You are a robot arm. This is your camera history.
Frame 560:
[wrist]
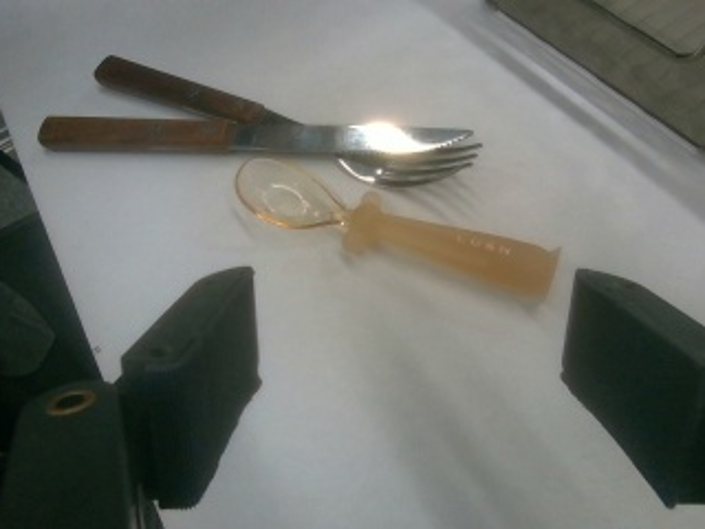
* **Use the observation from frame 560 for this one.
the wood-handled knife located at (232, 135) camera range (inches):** 8.6
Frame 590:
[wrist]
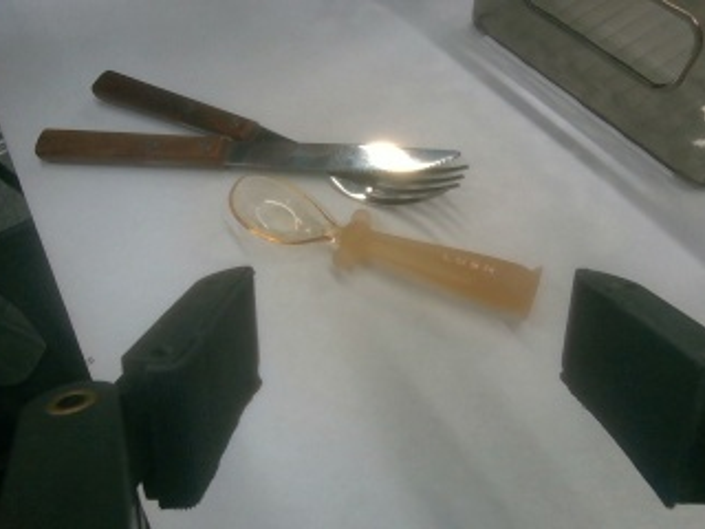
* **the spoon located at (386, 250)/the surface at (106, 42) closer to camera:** spoon located at (386, 250)
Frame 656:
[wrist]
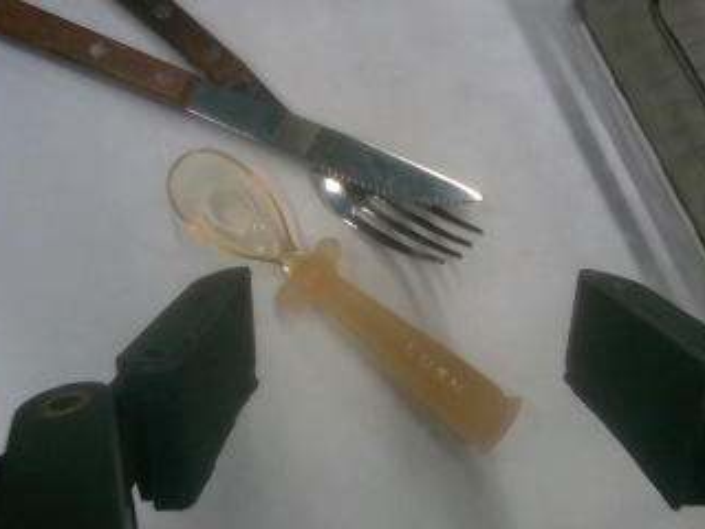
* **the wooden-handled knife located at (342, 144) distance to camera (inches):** 6.5
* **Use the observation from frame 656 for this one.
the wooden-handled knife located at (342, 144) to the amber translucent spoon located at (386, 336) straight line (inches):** 2.6
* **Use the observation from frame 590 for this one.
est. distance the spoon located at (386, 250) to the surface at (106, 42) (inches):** 8.7
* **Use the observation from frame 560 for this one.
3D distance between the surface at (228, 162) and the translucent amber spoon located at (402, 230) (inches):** 3.6
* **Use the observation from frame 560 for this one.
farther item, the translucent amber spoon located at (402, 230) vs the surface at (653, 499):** translucent amber spoon located at (402, 230)
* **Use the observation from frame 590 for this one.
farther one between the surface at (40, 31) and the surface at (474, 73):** surface at (40, 31)
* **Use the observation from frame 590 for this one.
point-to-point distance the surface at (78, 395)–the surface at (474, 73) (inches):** 9.2
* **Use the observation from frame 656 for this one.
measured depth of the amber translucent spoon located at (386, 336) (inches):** 5.7
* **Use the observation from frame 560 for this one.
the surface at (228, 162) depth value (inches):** 8.8
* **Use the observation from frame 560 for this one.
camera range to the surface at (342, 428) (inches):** 6.4
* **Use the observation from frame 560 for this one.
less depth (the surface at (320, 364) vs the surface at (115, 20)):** surface at (320, 364)
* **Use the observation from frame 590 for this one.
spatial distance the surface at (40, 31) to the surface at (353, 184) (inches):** 9.1
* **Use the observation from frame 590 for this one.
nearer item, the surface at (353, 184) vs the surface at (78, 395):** surface at (78, 395)
